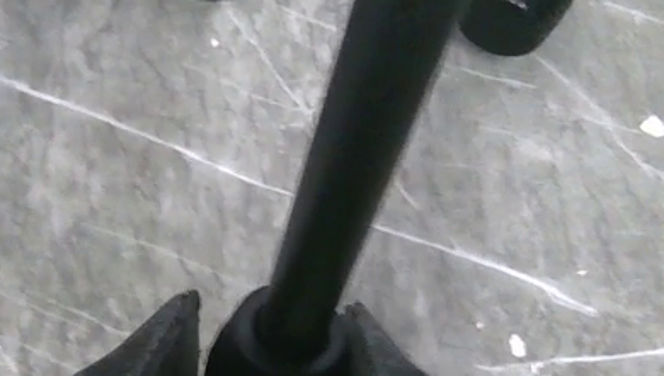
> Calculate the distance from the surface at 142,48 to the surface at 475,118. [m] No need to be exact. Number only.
0.14
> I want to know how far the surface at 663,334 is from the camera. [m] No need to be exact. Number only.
0.27
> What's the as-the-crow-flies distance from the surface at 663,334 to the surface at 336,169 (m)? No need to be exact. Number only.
0.23
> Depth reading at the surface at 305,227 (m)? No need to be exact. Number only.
0.10
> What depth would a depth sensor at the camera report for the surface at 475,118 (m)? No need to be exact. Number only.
0.30
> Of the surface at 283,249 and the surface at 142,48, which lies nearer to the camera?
surface at 283,249
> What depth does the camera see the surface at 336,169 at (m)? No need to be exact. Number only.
0.09
